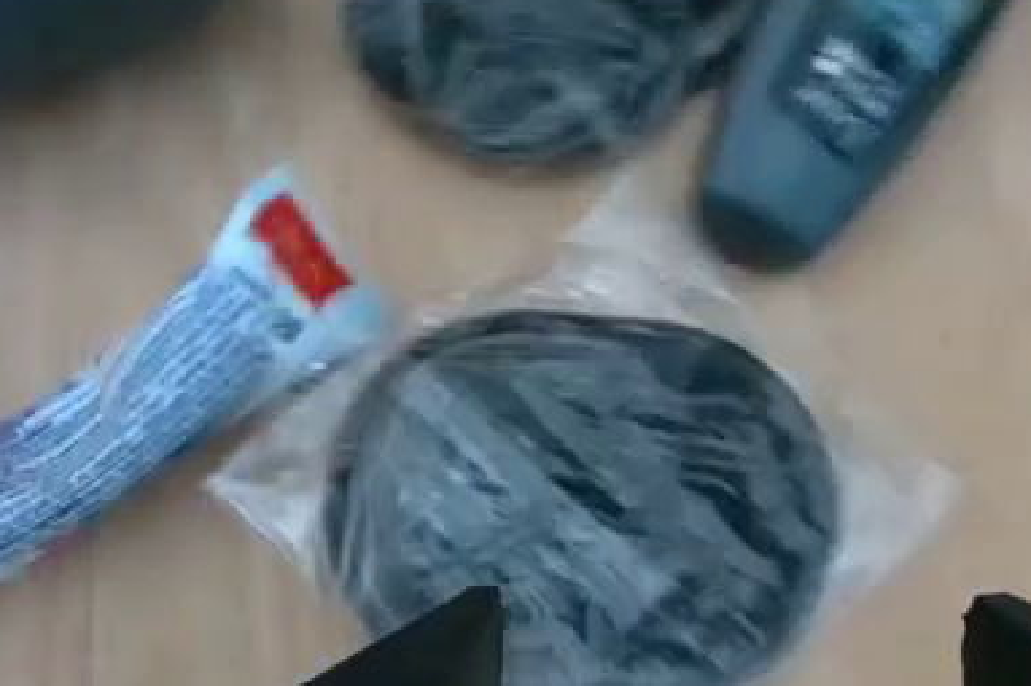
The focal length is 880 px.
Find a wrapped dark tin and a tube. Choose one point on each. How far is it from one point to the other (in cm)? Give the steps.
Wrapped dark tin: at (588, 509), depth ≈ 15.5 cm
Tube: at (76, 429), depth ≈ 13.7 cm
Gap in the image plane ≈ 8.1 cm
Depth gap = 15.5 − 13.7 = 1.8 cm
Straight-line distance = √(gap in the image plane² + depth gap²) = √(8.1² + 1.8²) = 8.3 cm
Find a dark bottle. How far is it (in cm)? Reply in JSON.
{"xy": [841, 95], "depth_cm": 16.0}
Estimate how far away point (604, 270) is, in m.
0.18
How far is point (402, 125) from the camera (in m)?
0.17
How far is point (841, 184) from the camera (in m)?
0.16
